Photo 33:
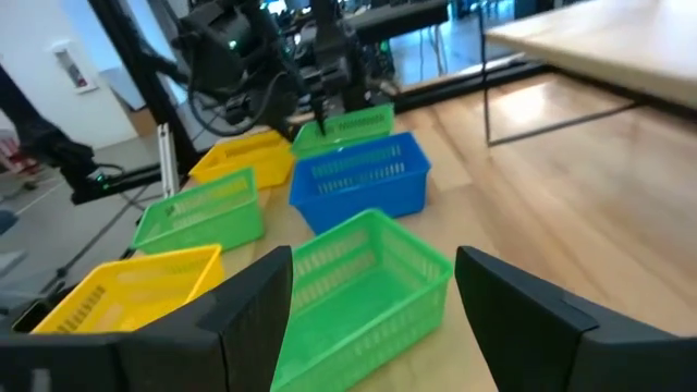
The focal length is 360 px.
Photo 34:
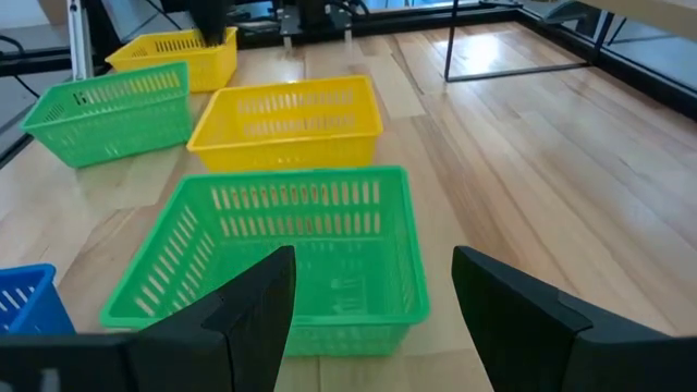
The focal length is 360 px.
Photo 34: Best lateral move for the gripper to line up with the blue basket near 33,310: left.
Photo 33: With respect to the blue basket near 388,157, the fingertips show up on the left side of the frame.
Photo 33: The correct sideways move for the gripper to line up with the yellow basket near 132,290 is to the left.
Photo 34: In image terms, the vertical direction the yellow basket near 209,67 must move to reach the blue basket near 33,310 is down.
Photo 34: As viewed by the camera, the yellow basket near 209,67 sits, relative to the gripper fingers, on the left.
